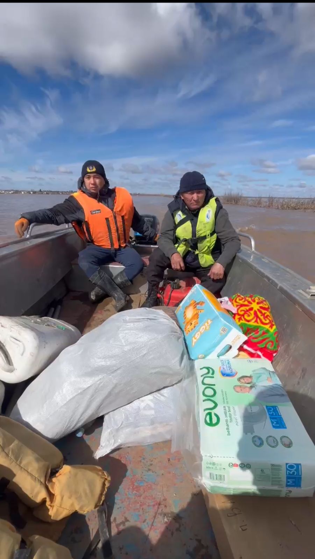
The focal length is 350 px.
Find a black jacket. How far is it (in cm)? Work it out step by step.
Location: (78, 213)
Edge pixels: (22, 213), (155, 231)
Size in the image = √((155 - 22)² + (231 - 213)²) = 134 px
Real size ≈ 96.3 cm
Depth = focal length × real size / size in the image = 350 × 96.3 / 134 = 251.5 cm
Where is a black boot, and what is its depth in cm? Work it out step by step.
Location: (108, 289)
Edge pixels: (93, 274), (124, 305)
Size in the image = √((124 - 93)² + (305 - 274)²) = 44 px
Real size ≈ 30.9 cm
Depth = focal length × real size / size in the image = 350 × 30.9 / 44 = 245.8 cm
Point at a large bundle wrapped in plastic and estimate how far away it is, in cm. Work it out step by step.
Location: (105, 372)
Edge pixels: (19, 421), (178, 328)
Size in the image = √((178 - 19)² + (421 - 328)²) = 184 px
Real size ≈ 68.5 cm
Depth = focal length × real size / size in the image = 350 × 68.5 / 184 = 130.3 cm
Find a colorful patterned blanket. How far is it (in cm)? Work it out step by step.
Location: (256, 325)
Edge pixels: (239, 293), (270, 360)
Size in the image = √((270 - 239)² + (360 - 293)²) = 74 px
Real size ≈ 32.2 cm
Depth = focal length × real size / size in the image = 350 × 32.2 / 74 = 152.3 cm
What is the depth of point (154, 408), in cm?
134.8
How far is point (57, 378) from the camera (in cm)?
126.9
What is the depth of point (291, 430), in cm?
110.2
